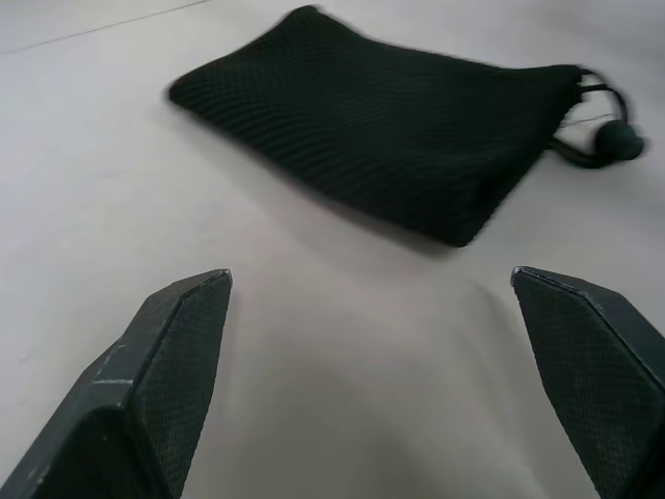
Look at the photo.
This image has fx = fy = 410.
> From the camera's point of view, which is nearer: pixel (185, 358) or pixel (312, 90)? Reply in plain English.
Between pixel (185, 358) and pixel (312, 90), the lens is nearest to pixel (185, 358).
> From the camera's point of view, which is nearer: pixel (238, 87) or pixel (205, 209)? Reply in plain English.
Between pixel (238, 87) and pixel (205, 209), the lens is nearest to pixel (205, 209).
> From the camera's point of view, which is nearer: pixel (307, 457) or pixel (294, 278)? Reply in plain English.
Between pixel (307, 457) and pixel (294, 278), the lens is nearest to pixel (307, 457).
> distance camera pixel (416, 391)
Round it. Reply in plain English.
The camera depth at pixel (416, 391) is 9cm.
